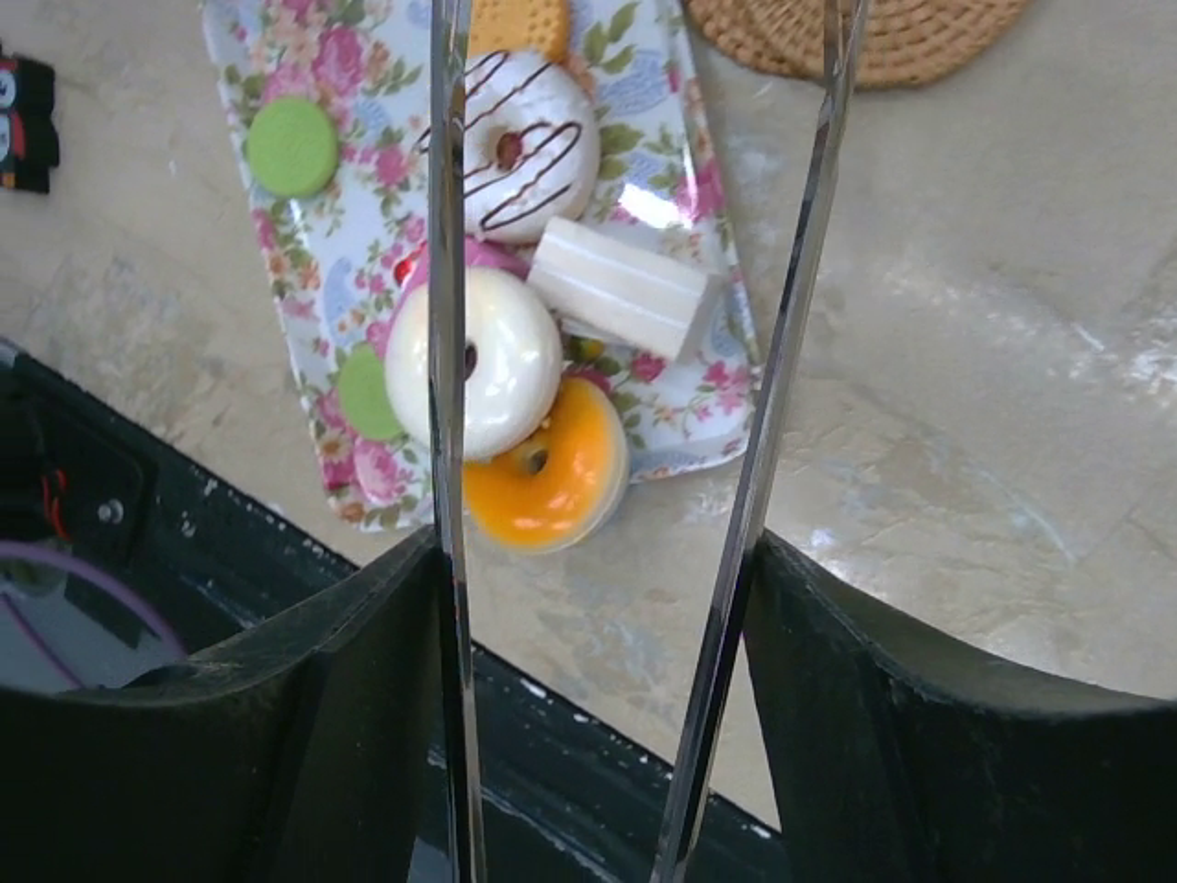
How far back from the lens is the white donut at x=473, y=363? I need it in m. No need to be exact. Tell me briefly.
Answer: The depth of the white donut at x=473, y=363 is 0.25 metres.
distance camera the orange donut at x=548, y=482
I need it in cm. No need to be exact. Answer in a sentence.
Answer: Relative to the camera, the orange donut at x=548, y=482 sits at a depth of 26 centimetres.
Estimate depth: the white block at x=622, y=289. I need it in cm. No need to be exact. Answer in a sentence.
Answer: The z-distance from the camera to the white block at x=622, y=289 is 26 centimetres.
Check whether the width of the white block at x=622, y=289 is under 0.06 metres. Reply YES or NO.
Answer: YES.
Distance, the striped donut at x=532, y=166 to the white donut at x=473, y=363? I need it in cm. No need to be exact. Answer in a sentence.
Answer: The direct distance between the striped donut at x=532, y=166 and the white donut at x=473, y=363 works out to 8 centimetres.
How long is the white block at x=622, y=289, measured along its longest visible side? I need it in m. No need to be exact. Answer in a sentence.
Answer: Judging from the image, the white block at x=622, y=289 is about 0.07 metres long.
